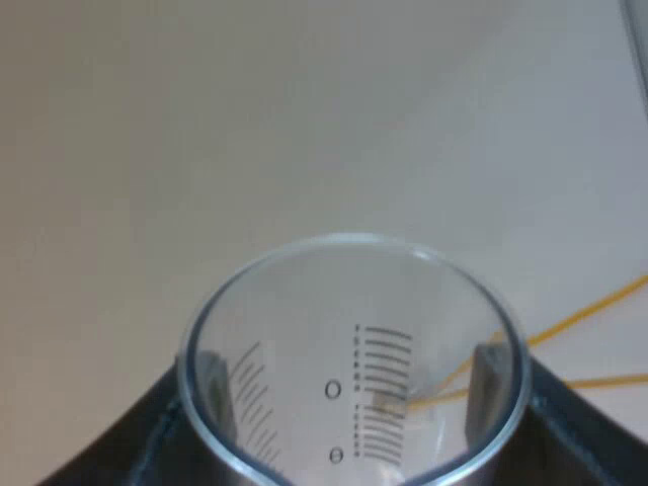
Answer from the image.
Q: Range to point (x=531, y=399)?
A: 3.6 in.
Q: What distance separates point (x=122, y=470) from the camera?
A: 3.0 in.
Q: What distance separates point (x=278, y=338) from the camera?
A: 5.0 in.
Q: Say the depth of point (x=543, y=410).
A: 3.5 in.
